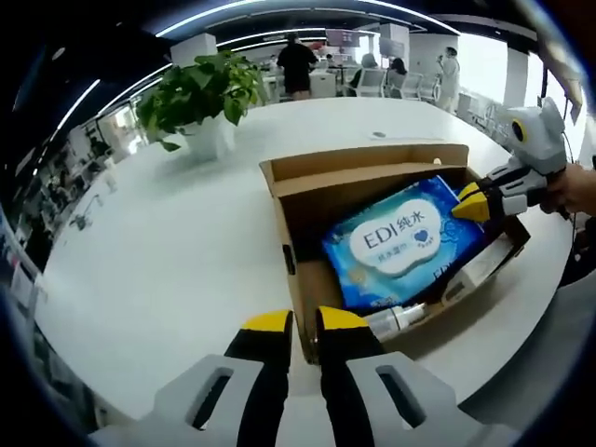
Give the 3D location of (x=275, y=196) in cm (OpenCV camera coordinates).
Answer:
(-3.0, -2.7, 19.8)

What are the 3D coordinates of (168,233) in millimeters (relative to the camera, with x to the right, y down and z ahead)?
(-259, 21, 307)

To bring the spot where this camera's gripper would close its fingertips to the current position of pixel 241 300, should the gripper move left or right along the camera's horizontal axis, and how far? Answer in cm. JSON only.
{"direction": "left", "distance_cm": 7.4}

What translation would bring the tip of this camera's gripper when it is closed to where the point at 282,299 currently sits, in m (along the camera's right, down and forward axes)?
(-0.023, 0.038, 0.089)

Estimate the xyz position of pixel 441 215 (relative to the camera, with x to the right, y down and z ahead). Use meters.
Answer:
(0.154, -0.007, 0.183)

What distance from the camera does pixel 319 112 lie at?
700 mm

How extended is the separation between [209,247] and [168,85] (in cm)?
38.5

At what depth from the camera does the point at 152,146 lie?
799 millimetres

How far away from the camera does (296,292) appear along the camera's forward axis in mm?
126

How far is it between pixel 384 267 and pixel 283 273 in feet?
0.40

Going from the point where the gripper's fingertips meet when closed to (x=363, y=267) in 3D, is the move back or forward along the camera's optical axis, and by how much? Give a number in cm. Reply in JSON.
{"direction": "forward", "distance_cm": 5.9}

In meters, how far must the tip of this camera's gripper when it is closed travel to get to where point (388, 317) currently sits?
0.10

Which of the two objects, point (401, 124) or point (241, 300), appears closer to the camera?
point (241, 300)

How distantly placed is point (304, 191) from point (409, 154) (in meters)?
0.29

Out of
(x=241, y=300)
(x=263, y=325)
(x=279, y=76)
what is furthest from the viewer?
(x=279, y=76)

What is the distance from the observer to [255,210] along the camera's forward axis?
32.2cm

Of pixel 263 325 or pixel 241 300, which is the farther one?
pixel 241 300

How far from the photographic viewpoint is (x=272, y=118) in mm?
691

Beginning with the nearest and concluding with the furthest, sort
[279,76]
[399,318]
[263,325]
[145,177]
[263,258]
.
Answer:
[263,325]
[399,318]
[263,258]
[145,177]
[279,76]

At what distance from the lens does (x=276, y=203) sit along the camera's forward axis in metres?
0.19

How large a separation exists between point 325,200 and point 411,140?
0.45 m

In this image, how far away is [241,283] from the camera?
231mm

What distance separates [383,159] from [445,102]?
418.2cm

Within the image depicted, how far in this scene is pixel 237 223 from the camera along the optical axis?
1.003 feet

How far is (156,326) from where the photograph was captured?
18.5cm

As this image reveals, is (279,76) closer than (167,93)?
No

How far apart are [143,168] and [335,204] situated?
0.82 m
